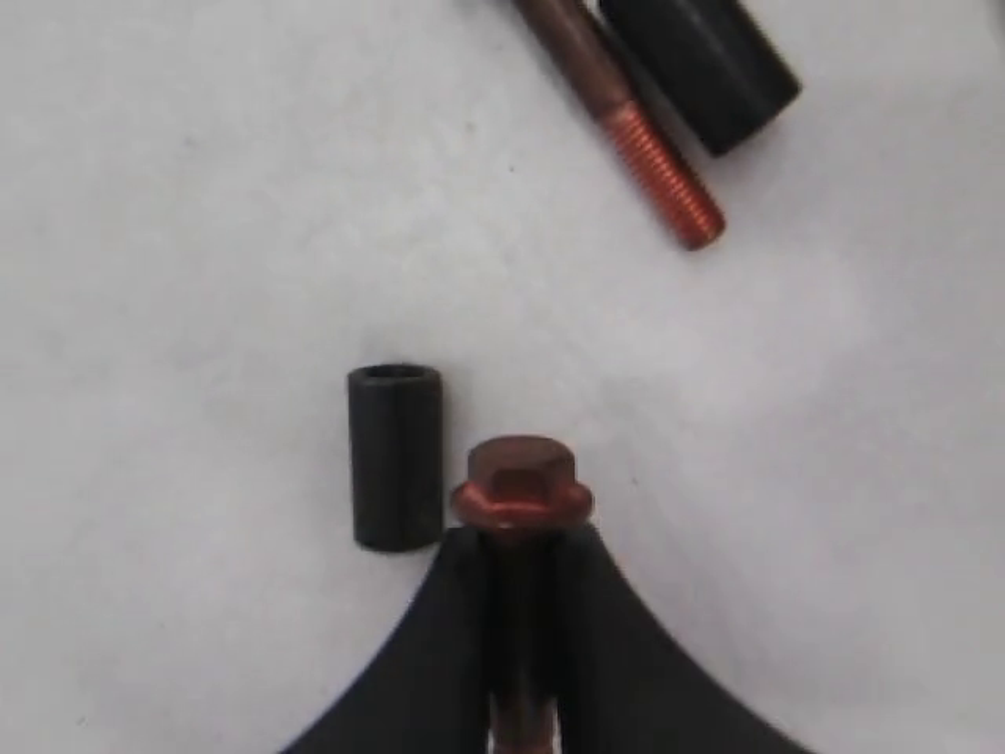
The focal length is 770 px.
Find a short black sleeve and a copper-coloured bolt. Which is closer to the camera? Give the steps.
Short black sleeve: pixel (394, 457), depth ≈ 13.8 cm
Copper-coloured bolt: pixel (522, 484), depth ≈ 9.7 cm
Compare the depths: 9.7 < 13.8
Answer: copper-coloured bolt
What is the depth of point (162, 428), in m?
0.153
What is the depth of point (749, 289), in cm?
14.5
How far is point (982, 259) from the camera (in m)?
0.143
